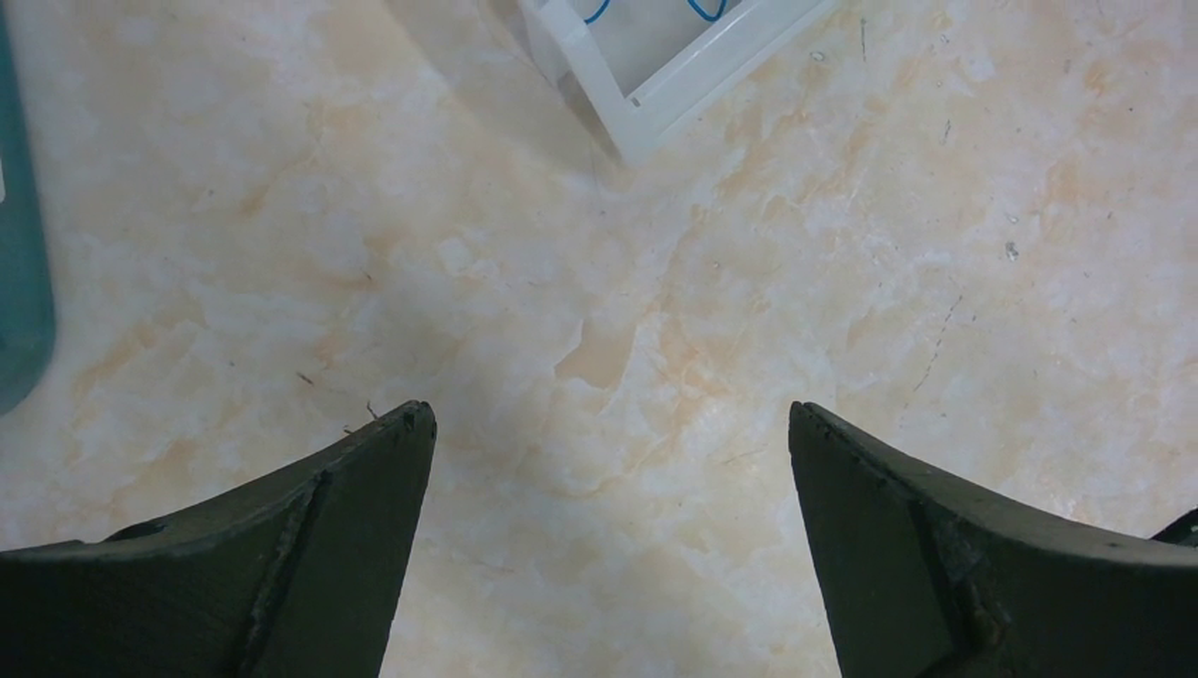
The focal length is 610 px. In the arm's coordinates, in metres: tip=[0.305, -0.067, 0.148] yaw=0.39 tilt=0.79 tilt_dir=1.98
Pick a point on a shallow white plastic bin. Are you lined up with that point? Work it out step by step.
Shallow white plastic bin: at (642, 98)
Where the gripper would land if lowered straight down: (614, 356)
Error right in the image ≈ 0.010 m
Error up in the image ≈ 0.103 m
Image right, in the arm's axes = (cos(yaw), sin(yaw)) = (cos(0.39), sin(0.39)) = (0.925, 0.380)
Image up, in the arm's axes = (-sin(yaw), cos(yaw)) = (-0.380, 0.925)
Move = error right · image right + error up · image up = 0.010 · (0.925, 0.380) + 0.103 · (-0.380, 0.925) = (-0.030, 0.099) m
Target = tip + move = (0.305, -0.067) + (-0.030, 0.099) = (0.275, 0.032) m
Distance to move = √((-0.030)² + 0.099²) = 0.103 m
Lined up (within 0.02 m)? 0.103 ≥ 0.02, so no
